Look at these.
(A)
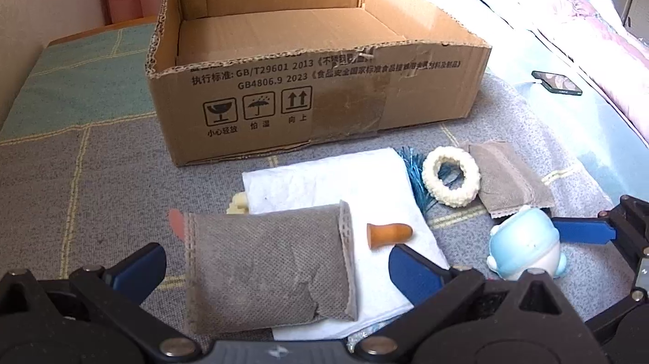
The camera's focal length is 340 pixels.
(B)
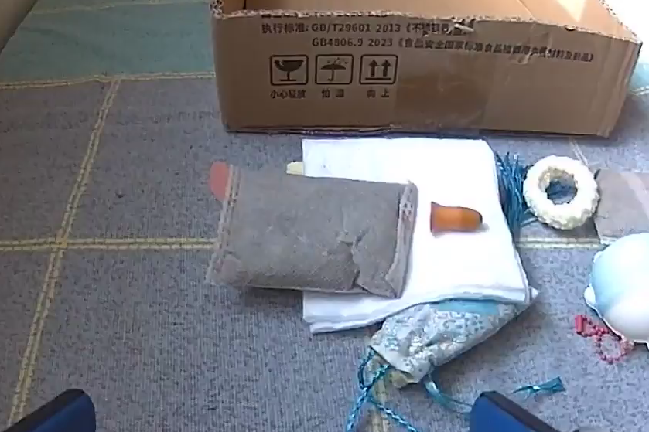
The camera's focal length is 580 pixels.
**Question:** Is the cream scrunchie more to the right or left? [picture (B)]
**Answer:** right

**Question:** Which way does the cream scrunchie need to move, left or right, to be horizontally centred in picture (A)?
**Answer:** left

